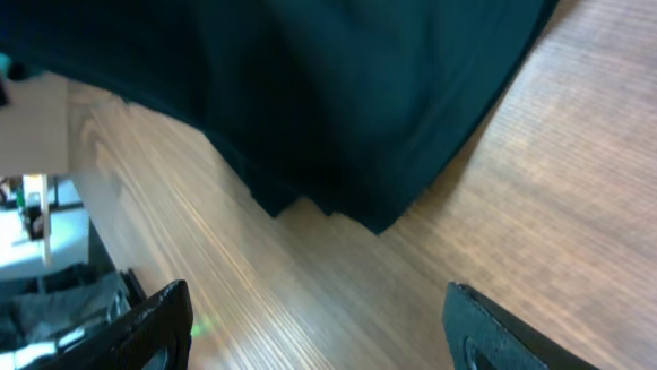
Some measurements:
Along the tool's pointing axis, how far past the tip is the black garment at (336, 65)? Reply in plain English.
0.154 m or so.
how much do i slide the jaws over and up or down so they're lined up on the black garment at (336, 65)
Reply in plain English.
Approximately 0.005 m to the right and 0.035 m up.
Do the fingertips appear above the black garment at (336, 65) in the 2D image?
No.
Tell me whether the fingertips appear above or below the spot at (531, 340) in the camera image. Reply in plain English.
The fingertips appear above the spot at (531, 340) in the camera image.
